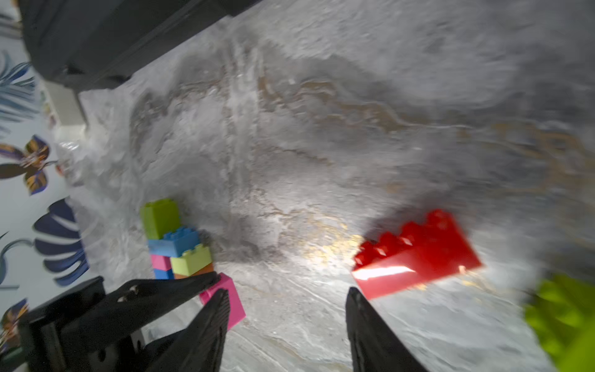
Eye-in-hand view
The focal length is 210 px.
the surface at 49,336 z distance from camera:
12.7 cm
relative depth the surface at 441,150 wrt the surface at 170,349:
6.1 cm
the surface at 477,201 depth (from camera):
11.9 cm
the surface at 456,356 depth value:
13.7 cm
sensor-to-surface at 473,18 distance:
10.8 cm
